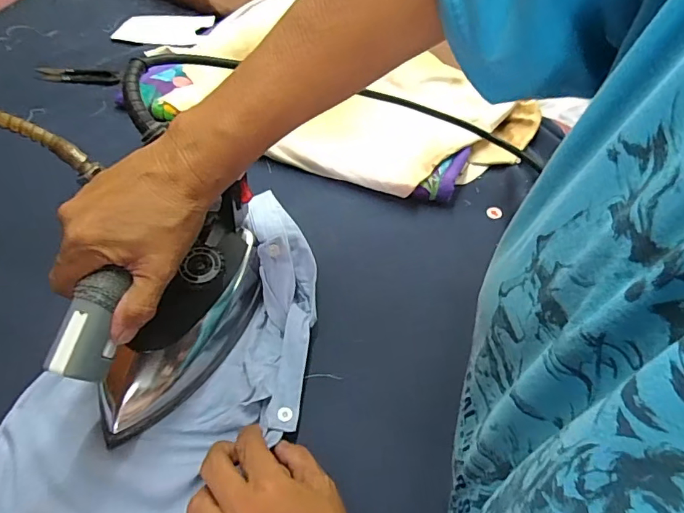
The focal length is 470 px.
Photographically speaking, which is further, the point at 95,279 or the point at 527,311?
the point at 95,279

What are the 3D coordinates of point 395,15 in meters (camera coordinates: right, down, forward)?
(0.030, -0.135, 0.262)

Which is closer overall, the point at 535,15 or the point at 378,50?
the point at 535,15

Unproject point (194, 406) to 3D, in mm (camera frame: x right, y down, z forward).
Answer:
(-112, 114, 354)

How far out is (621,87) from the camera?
7.22 inches

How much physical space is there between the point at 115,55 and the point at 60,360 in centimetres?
49.1

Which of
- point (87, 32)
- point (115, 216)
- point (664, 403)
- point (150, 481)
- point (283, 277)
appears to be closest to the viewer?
point (664, 403)

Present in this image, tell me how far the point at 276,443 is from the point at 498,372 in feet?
0.550

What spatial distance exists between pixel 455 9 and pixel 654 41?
0.363 feet

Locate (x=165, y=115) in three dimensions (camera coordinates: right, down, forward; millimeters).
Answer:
(-199, -159, 528)

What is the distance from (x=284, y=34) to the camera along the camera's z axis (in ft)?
0.884

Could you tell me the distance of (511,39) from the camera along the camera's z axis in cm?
24.1

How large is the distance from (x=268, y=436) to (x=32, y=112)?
0.459 meters

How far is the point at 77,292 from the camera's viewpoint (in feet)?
0.875

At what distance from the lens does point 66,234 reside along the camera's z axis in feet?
0.852

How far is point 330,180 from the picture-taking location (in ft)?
1.658

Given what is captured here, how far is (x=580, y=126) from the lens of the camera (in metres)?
0.202

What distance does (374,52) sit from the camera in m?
0.273

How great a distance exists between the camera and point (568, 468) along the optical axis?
15.7cm

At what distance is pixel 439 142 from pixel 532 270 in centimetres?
30.6

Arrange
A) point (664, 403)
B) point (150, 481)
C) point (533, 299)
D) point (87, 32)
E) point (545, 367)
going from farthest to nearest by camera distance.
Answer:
1. point (87, 32)
2. point (150, 481)
3. point (533, 299)
4. point (545, 367)
5. point (664, 403)

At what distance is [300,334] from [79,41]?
0.537m
